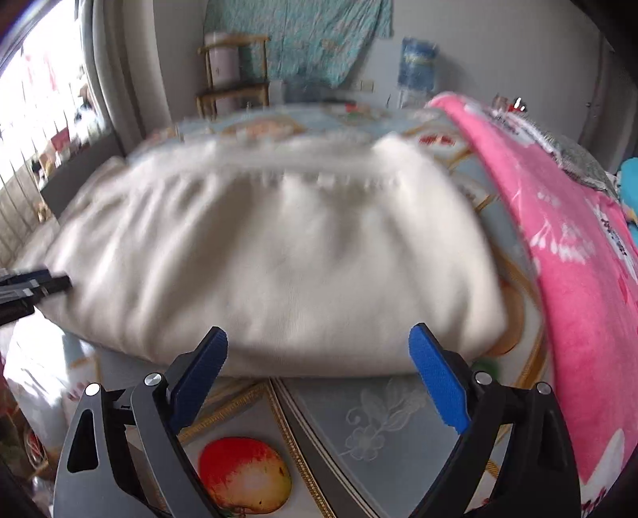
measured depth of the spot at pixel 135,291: 14 centimeters
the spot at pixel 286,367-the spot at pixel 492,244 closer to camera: the spot at pixel 286,367
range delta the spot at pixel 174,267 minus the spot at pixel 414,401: 2 centimeters
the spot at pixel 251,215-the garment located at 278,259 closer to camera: the garment located at 278,259
